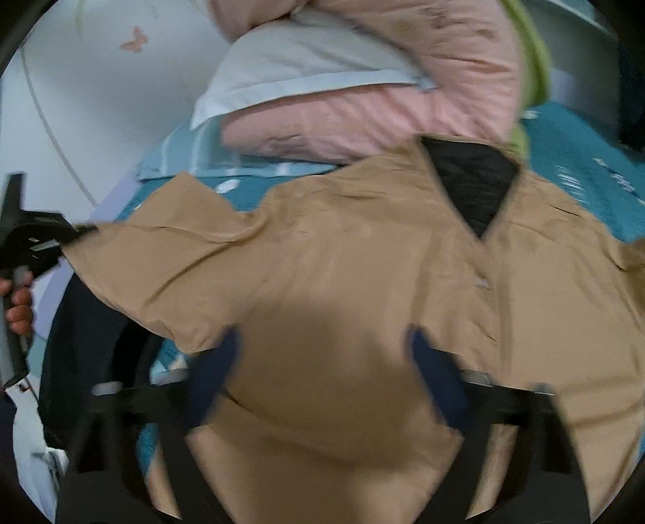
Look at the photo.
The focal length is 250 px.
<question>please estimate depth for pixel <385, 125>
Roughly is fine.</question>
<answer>26 centimeters</answer>
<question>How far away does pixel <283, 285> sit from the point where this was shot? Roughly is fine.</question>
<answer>21 centimeters</answer>
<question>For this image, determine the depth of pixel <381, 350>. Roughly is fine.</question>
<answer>17 centimeters</answer>
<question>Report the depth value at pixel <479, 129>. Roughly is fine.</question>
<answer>21 centimeters</answer>
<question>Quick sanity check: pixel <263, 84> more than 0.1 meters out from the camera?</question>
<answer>yes</answer>
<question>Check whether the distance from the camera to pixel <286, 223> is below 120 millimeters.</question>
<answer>no</answer>
